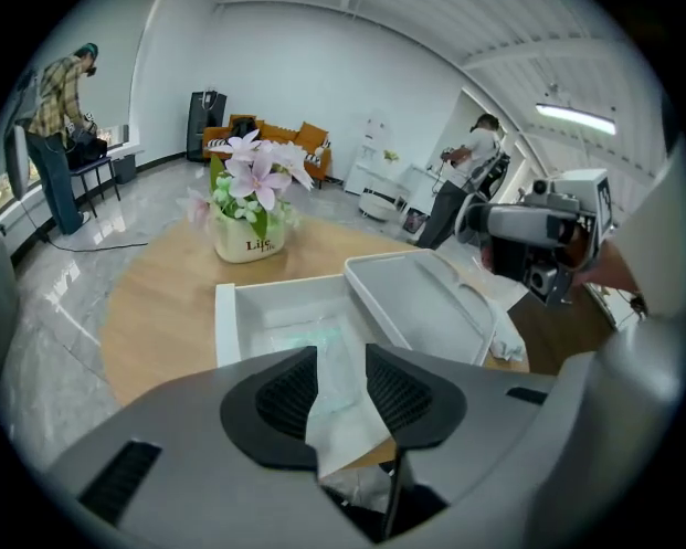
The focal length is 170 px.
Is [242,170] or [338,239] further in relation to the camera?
[338,239]

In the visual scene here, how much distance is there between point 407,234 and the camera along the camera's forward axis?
1.963m

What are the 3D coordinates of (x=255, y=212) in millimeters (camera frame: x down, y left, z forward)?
(-71, 100, 171)

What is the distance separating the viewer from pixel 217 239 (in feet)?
0.692

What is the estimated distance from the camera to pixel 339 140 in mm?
2098

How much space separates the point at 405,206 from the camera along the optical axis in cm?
251.3

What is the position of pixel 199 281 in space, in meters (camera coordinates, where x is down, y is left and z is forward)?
(0.011, 0.204, 0.194)

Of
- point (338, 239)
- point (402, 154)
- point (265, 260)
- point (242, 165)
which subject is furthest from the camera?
point (402, 154)

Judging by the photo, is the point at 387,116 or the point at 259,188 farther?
the point at 387,116

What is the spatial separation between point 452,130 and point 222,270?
12.082 ft

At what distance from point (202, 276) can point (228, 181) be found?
14.3 cm

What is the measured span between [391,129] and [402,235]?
1.750m

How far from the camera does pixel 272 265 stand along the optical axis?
275 millimetres

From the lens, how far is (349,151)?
222.7 cm

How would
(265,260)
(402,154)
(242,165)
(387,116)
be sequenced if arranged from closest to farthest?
(242,165)
(265,260)
(387,116)
(402,154)

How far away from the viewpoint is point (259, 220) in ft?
0.580

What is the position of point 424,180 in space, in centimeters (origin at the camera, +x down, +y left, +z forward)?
(-141.4, -124.1, 215.6)

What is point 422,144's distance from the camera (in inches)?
84.51

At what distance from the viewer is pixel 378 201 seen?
186.7cm

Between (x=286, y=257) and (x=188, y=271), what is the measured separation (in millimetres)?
167

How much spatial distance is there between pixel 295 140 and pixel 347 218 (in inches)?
57.03

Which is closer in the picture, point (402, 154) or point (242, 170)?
point (242, 170)

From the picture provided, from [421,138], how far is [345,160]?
4.367 ft
